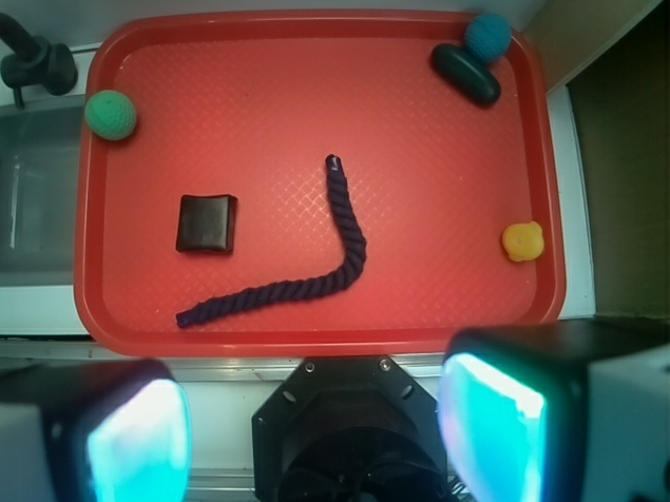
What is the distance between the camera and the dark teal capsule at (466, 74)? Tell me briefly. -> Approximately 30.6 cm.
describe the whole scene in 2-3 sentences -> A red tray seen from above holds a twisted dark rope, a dark square block, a dark rounded capsule shape, a small yellow object and two textured balls, one green and one blue. Part of a sink and a faucet show on the left. Two gripper fingers with glowing cyan-lit pads come in from the bottom of the frame.
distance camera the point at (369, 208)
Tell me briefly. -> Approximately 29.7 cm.
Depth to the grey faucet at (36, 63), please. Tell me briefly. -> 26.3 cm from the camera.
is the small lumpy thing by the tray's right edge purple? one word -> Yellow.
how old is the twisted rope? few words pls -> Can't tell from a photo.
